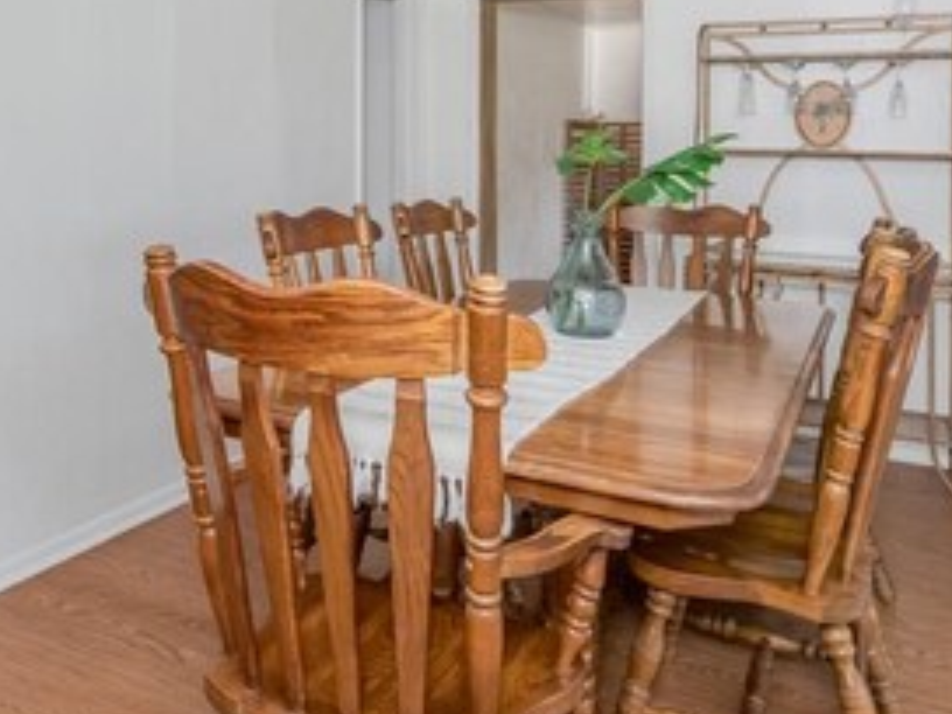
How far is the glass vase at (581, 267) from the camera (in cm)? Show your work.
Opposite edges: (597, 213), (574, 338)
Real span ≈ 30.5 cm
Span in pixels = √((597 - 574)² + (338 - 213)²) = 127 px
Focal length ≈ 1080 px
Depth = focal length · real span / span in pixels = 1080 · 30.5 / 127 = 259.4 cm
